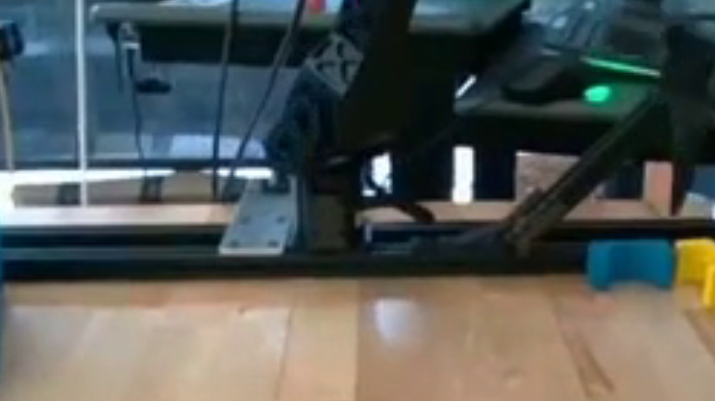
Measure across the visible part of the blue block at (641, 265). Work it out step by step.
Actual size ≈ 6.6 cm
Edges: (589, 265), (676, 265)
Size in pixels = 676 - 589 = 87 px
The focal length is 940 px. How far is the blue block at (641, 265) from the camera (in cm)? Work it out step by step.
Distance = focal length * actual size / size in pixels = 940 * 6.6 / 87 = 71.3 cm
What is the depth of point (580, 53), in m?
1.060
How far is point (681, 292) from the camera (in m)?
0.708
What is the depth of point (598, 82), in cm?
102.6
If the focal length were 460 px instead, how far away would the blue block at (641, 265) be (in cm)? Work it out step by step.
Distance = focal length * actual size / size in pixels = 460 * 6.6 / 87 = 34.9 cm
